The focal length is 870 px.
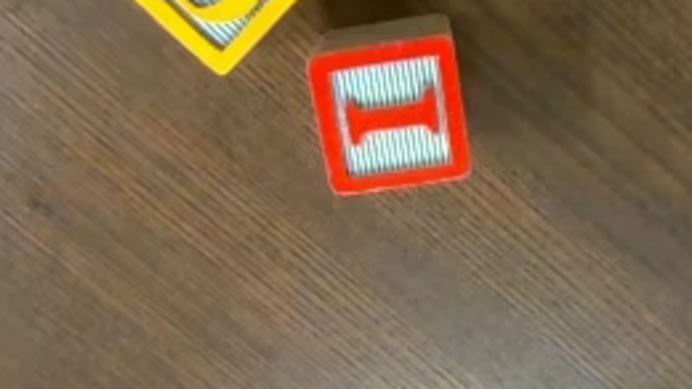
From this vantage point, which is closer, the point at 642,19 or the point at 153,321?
the point at 642,19

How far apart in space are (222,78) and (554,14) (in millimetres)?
78

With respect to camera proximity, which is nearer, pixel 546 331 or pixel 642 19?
pixel 642 19

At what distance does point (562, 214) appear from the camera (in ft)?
0.692

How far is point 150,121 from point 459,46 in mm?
76

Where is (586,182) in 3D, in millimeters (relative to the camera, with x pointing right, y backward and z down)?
(58, -207, -3)

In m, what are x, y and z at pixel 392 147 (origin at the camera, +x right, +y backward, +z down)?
(0.010, -0.177, -0.009)

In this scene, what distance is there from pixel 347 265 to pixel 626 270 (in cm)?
7.0

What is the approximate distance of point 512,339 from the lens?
22.3cm

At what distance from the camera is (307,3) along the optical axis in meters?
0.199

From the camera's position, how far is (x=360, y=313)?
0.224 m

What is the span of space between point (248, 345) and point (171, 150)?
0.056m

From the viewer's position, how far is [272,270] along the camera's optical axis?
223mm

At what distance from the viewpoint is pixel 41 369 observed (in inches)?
9.41

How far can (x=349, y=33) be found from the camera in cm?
19.0

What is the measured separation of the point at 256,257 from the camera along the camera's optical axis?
8.73 inches

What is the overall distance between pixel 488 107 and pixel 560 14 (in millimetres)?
27

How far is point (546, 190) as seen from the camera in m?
0.209

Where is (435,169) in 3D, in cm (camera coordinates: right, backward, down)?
(1.9, -17.8, -0.5)
